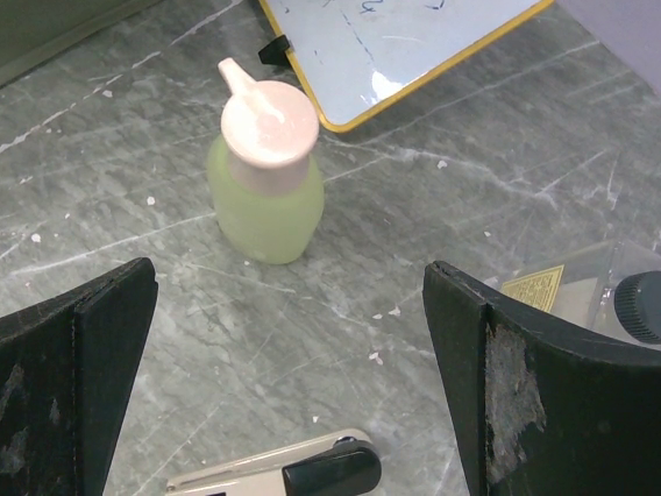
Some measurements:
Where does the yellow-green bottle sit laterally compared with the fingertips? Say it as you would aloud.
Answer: Two centimetres left
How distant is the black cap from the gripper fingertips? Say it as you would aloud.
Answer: Nineteen centimetres
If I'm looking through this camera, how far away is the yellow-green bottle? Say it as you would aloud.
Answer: Twenty-four centimetres
